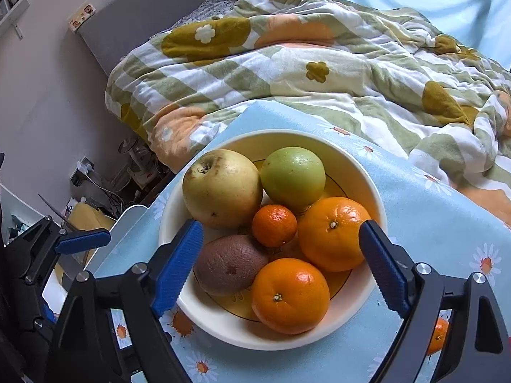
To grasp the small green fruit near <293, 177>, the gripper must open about 5.4 cm.
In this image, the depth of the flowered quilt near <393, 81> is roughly 50.5 cm.
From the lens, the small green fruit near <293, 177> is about 17.2 cm away.
